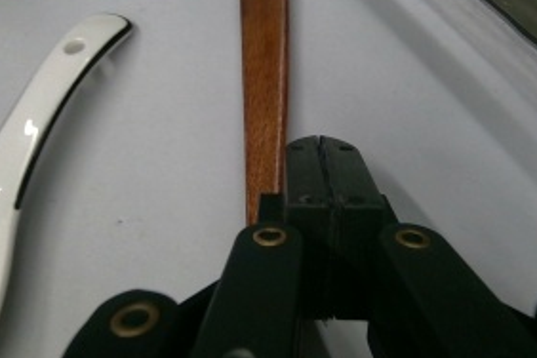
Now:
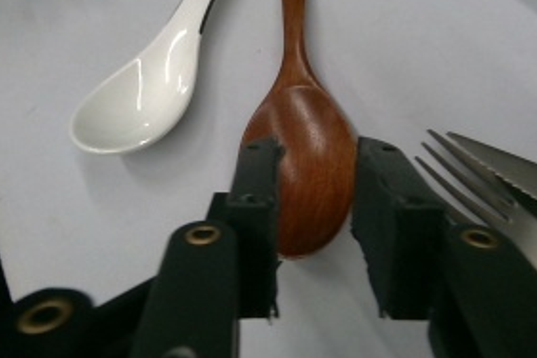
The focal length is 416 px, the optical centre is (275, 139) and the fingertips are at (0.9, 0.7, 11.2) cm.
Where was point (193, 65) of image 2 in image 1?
[0, 263]
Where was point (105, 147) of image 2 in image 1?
out of view
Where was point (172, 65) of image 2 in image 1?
out of view
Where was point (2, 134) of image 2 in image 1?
out of view
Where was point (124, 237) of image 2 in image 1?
out of view
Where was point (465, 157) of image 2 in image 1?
out of view
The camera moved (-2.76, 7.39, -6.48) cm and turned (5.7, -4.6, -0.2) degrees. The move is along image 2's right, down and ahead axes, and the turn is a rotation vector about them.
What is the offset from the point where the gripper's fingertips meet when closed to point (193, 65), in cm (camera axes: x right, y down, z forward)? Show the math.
Same point in image 1: (0, 263)
Lens distortion: small
Corrected for the turn = (0, 263) rotated by (-5.7, 4.6, 0.2) degrees = (37, 301)
Disparity in y = 301 - 65 = 236 px
Pixels from centre = 301 - 139 = 162 px
Depth = (focal length * move down - pixels from centre * move ahead) / disparity = (416 * 7.39 - 162 * (-6.48)) / 236 = (3074.24 - (-1049.76)) / 236 = 4124 / 236 = 17.5 cm
Right of the camera = (x - centre x) * depth / focal length = (193 - 275) * 17.5 / 416 = -3.4 cm
Down from the camera = (y - centre y) * depth / focal length = (65 - 139) * 17.5 / 416 = -3.1 cm
Offset = (right, down, depth) - fingertips = (-3.4, -3.1, 17.5) - (0.9, 0.7, 11.2) = (-4.3, -3.8, 6.3) cm
Would closing now pinch that exact spot? no
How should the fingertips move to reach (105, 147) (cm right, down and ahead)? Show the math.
Same point in image 1: out of view, so can't triangulate
Depth ≈ 14.8 cm
Right of the camera = (x - centre x) * depth / focal length = (105 - 275) * 14.8 / 416 = -6.0 cm
Down from the camera = (y - centre y) * depth / focal length = (147 - 139) * 14.8 / 416 = 0.3 cm
Offset = (right, down, depth) - fingertips = (-6.0, 0.3, 14.8) - (0.9, 0.7, 11.2) = (-6.9, -0.4, 3.6) cm
Would closing now pinch that exact spot? no
